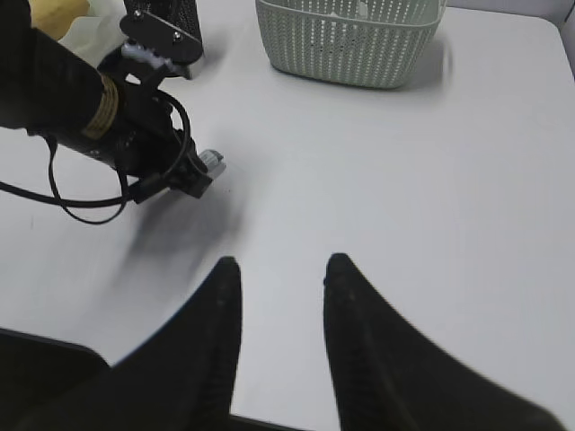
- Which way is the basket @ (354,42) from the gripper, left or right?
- right
